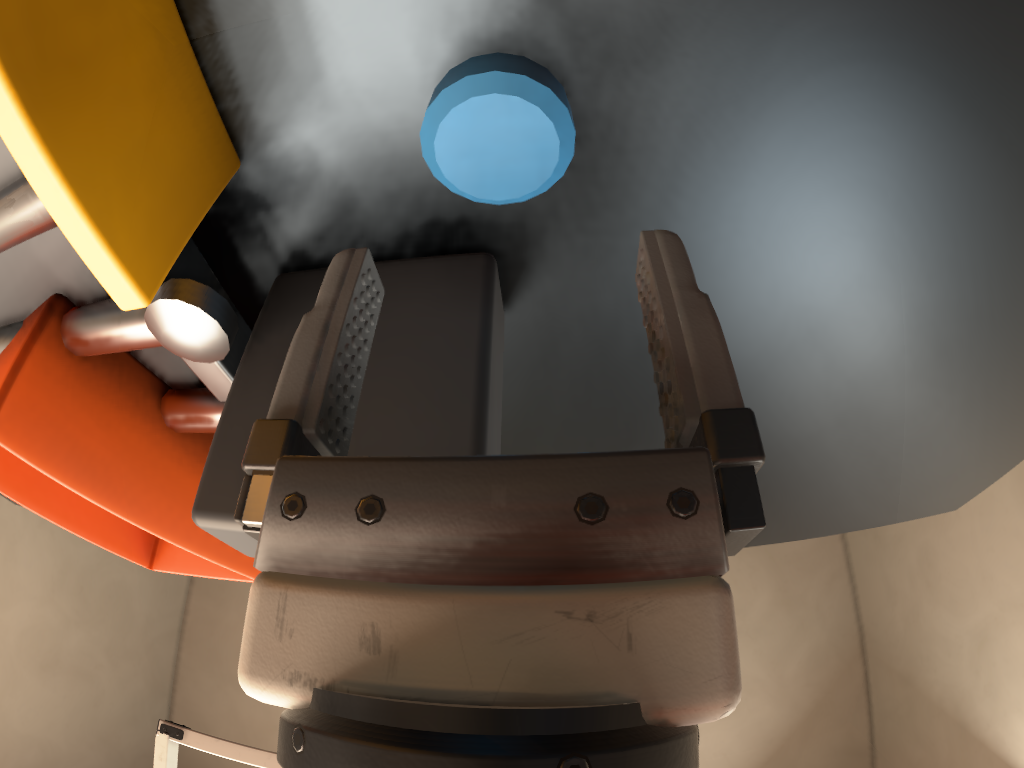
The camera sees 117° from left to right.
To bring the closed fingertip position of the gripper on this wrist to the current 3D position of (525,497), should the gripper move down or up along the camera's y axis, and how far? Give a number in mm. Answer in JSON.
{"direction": "down", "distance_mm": 48}

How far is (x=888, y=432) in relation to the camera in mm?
383

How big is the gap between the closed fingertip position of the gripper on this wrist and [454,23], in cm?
9.8

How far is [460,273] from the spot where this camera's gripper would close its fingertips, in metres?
0.101

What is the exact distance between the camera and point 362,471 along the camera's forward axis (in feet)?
0.239

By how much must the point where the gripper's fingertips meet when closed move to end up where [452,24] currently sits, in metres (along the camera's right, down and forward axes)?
(-0.019, -0.095, 0.018)

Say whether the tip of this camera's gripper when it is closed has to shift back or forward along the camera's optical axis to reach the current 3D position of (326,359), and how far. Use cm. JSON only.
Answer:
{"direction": "back", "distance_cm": 2.6}

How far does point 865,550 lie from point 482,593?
295.9 cm

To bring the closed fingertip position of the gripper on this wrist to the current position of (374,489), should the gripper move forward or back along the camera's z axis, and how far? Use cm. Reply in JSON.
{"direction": "back", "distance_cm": 5.5}

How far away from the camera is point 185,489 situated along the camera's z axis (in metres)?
0.259

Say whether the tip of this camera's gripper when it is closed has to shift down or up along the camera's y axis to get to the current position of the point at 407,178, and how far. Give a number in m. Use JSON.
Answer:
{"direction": "up", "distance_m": 0.056}

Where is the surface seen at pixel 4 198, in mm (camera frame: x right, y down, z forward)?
(-208, -76, 119)

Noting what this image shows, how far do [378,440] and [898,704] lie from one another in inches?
112.15

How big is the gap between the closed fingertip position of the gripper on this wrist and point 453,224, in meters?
0.107

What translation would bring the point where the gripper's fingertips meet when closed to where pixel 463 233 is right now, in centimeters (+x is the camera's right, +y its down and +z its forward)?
(-2.1, -3.8, 10.0)

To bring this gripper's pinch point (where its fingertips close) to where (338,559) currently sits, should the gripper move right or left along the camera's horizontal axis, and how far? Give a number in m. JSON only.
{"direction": "left", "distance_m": 0.023}

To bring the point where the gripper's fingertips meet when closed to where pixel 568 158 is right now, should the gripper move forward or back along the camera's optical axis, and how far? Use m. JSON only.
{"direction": "forward", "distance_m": 0.041}

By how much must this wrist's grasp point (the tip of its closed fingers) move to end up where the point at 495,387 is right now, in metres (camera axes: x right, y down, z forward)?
(-0.005, 0.034, 0.083)

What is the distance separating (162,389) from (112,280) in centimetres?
15.9

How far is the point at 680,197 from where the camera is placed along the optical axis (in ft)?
0.671
